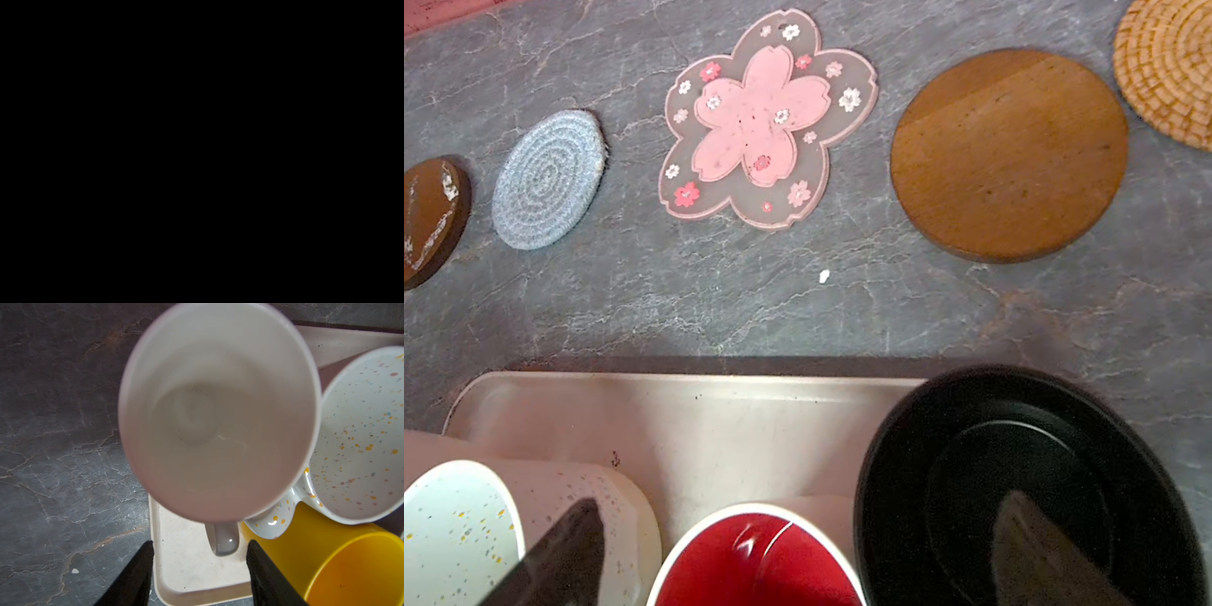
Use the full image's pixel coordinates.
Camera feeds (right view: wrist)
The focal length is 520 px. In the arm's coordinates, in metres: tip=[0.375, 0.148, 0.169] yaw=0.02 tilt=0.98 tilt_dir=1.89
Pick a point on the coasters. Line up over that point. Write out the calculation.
Coasters: at (768, 116)
Spot straight below the gripper: (881, 526)
Offset right in the picture ≈ -0.080 m
Offset up in the picture ≈ 0.216 m
Picture right, in the arm's axes = (cos(yaw), sin(yaw)) = (cos(0.02), sin(0.02)) = (1.000, 0.020)
Picture up, in the arm's axes = (-sin(yaw), cos(yaw)) = (-0.020, 1.000)
Move = offset right × picture right + offset up × picture up = -0.080 × (1.000, 0.020) + 0.216 × (-0.020, 1.000) = (-0.084, 0.214) m
Target = tip + move = (0.375, 0.148) + (-0.084, 0.214) = (0.291, 0.362) m
Length of the move = √((-0.084)² + 0.214²) = 0.230 m
Already lined up (within 0.02 m)? 0.230 ≥ 0.02, so no
